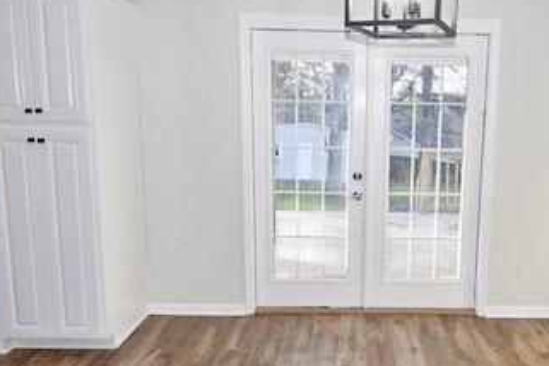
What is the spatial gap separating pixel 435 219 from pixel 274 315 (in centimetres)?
143

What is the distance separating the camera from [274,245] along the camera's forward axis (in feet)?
12.8

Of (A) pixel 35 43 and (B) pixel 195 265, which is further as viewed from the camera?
(B) pixel 195 265

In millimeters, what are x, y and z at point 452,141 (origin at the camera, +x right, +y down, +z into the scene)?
(1336, -313, 3584)

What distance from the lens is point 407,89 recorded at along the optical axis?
141 inches

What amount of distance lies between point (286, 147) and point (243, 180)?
393mm

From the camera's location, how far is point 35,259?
3.41 m

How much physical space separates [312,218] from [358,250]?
43 centimetres

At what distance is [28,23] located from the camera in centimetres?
317

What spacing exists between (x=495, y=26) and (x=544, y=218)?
1455mm

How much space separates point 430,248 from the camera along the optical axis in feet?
12.3

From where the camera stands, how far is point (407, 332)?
3472 mm

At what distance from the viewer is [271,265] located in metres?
3.94

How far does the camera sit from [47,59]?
10.5 feet

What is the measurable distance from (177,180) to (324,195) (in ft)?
3.54

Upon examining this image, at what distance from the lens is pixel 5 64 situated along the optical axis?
10.6 ft

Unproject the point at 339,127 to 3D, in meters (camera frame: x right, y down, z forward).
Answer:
(0.50, -0.41, 3.68)

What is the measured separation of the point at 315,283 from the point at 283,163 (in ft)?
3.15

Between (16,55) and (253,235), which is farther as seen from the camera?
(253,235)

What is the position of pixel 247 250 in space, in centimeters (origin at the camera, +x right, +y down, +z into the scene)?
(-18, 51, 387)
